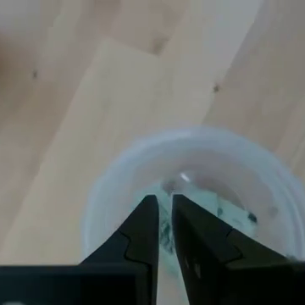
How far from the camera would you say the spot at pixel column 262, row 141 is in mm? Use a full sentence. From the viewpoint of this photo, the spot at pixel column 262, row 141 is 171 millimetres away.
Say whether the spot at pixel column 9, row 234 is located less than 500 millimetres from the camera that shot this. yes
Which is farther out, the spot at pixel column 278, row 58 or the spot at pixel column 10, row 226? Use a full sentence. Out of the spot at pixel column 278, row 58 and the spot at pixel column 10, row 226, the one further from the camera is the spot at pixel column 10, row 226.
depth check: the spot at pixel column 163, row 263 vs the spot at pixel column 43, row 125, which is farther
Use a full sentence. As for the spot at pixel column 163, row 263 and the spot at pixel column 43, row 125, the farther away is the spot at pixel column 43, row 125.
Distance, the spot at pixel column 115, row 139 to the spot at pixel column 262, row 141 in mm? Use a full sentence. Taking depth into account, the spot at pixel column 115, row 139 and the spot at pixel column 262, row 141 are 95 millimetres apart.
